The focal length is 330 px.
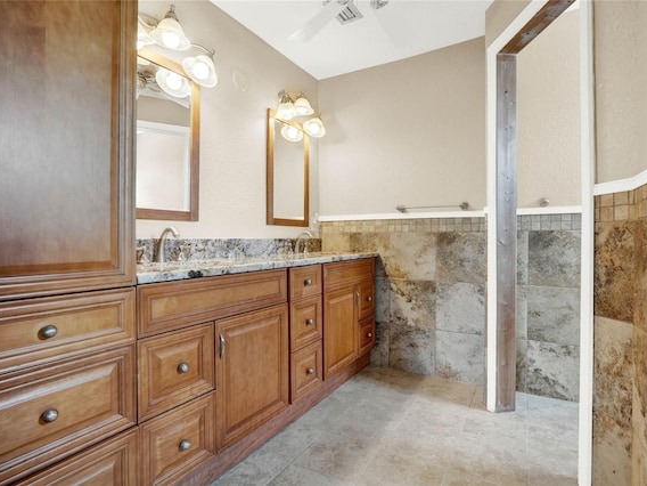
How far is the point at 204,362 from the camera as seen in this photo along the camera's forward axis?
138 centimetres

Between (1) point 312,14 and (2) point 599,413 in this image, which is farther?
(1) point 312,14

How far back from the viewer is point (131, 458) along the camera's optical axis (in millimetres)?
1111

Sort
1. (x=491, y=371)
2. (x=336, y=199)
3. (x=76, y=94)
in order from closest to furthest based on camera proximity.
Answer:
(x=76, y=94), (x=491, y=371), (x=336, y=199)

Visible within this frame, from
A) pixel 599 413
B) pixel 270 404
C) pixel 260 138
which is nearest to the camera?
pixel 599 413

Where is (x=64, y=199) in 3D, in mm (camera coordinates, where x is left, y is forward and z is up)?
(757, 972, 128)

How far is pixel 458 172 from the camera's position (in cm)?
261

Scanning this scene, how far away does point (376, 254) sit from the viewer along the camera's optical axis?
2.88 meters

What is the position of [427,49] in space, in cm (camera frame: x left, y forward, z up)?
(-83, 268, 154)

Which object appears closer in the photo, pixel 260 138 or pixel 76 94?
pixel 76 94

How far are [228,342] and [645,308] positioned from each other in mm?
1478

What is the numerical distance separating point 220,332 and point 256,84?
75.0 inches

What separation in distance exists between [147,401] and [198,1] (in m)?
2.23

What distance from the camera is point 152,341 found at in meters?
1.18

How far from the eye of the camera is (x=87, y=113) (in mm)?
1018

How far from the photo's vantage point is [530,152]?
235 centimetres

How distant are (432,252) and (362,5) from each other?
5.91 ft

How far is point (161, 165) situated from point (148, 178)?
10cm

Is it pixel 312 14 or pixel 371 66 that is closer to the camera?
pixel 312 14

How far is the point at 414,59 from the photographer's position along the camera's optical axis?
2770mm

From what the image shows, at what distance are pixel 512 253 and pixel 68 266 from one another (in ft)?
7.35

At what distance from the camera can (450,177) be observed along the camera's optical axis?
104 inches

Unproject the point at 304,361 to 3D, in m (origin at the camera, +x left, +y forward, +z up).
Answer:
(0.11, 1.99, -0.70)
